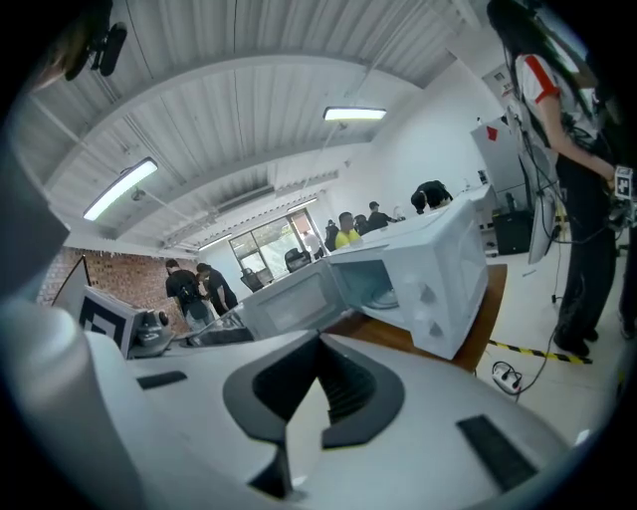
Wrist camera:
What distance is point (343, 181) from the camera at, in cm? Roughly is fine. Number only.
460
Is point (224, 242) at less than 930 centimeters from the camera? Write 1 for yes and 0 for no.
1
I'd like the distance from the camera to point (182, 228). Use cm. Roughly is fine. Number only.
302
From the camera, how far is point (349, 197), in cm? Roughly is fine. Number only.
467
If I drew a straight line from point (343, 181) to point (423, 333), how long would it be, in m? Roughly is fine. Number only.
5.06
